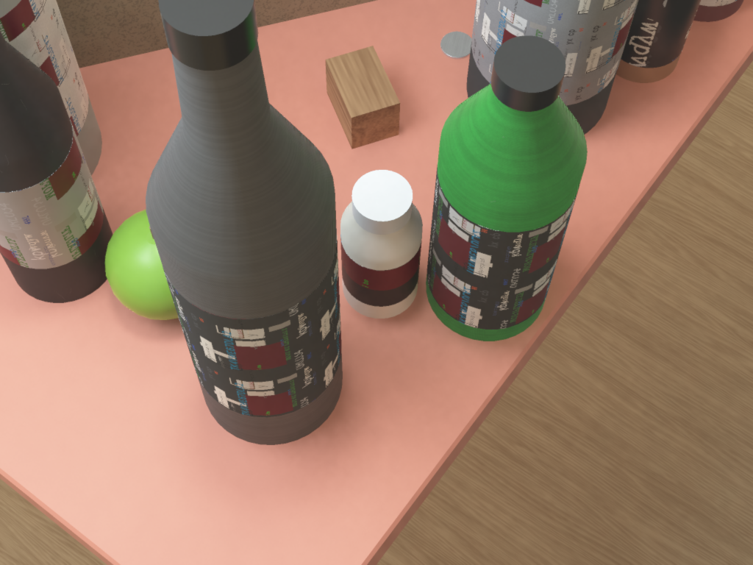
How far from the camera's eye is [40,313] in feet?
2.137

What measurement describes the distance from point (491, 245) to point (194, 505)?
20.4 cm

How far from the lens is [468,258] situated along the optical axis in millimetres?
573

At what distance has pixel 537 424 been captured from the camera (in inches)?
57.91

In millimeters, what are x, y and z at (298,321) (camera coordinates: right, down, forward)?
(-34, 17, 501)

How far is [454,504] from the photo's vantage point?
1.421 meters

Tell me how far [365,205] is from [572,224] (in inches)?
6.30

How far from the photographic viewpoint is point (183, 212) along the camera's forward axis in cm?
44.0

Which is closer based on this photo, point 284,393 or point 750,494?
point 284,393

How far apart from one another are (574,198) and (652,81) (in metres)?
0.215

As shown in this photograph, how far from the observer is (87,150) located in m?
0.678

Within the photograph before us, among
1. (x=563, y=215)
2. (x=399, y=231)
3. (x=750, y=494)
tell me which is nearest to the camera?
(x=563, y=215)

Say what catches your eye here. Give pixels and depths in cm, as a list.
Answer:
- block (362,97): 68.4 cm

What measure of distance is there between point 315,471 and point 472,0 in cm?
33.4

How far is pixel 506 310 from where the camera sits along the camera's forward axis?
614 millimetres

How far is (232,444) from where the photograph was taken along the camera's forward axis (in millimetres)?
616

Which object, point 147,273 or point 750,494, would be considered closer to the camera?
point 147,273

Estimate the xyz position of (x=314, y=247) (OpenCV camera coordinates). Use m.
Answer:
(-0.024, -0.014, 0.461)
